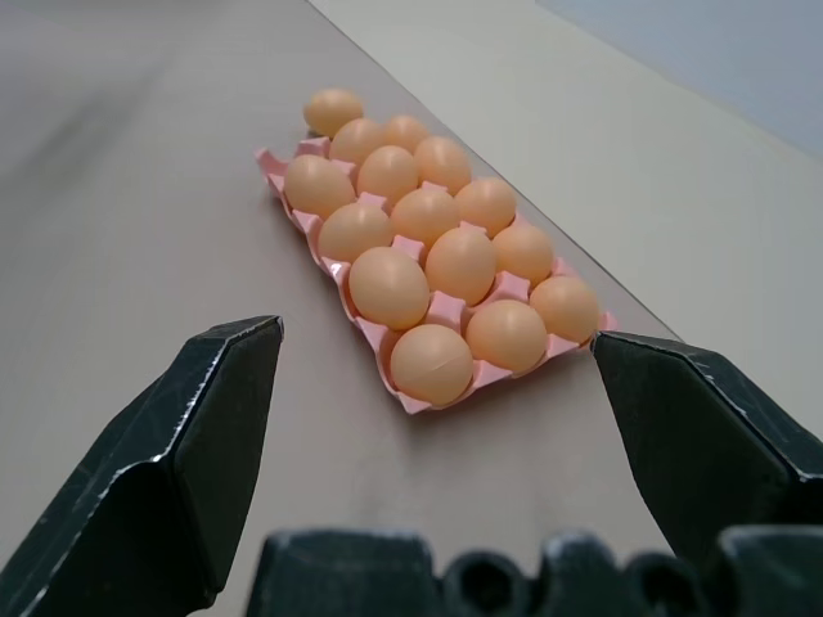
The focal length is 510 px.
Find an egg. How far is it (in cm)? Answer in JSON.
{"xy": [432, 365], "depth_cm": 23.2}
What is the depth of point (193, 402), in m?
0.06
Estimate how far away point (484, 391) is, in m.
0.28
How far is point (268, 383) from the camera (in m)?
0.09
